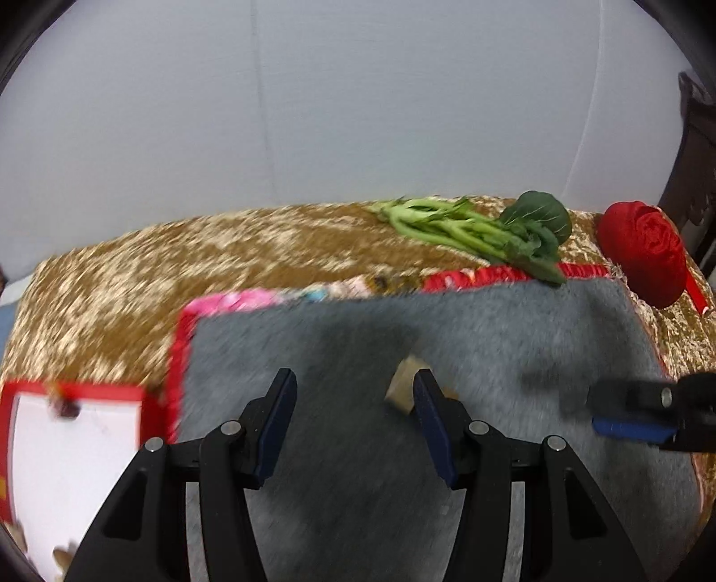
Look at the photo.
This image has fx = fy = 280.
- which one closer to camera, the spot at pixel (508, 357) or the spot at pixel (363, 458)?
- The spot at pixel (363, 458).
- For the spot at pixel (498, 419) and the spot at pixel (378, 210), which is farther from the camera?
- The spot at pixel (378, 210).
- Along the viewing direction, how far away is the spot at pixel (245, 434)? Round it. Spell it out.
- Three inches.
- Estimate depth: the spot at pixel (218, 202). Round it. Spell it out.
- Ten inches.
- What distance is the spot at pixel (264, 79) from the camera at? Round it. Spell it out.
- Seven inches.
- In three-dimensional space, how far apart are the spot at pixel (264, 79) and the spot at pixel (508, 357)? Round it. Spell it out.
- Twelve inches.
